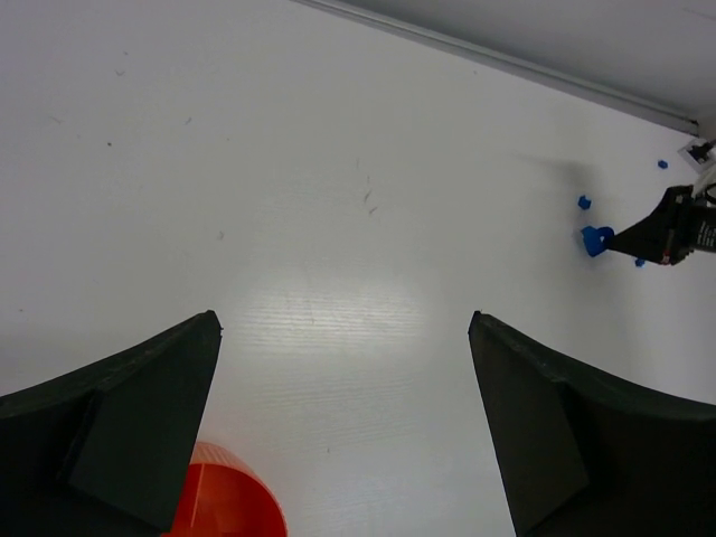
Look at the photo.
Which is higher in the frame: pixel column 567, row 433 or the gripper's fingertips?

the gripper's fingertips

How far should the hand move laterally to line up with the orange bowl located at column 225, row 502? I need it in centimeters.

10.9 cm to the left

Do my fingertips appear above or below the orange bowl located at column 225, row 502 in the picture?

above

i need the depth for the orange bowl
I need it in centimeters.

36.9 cm

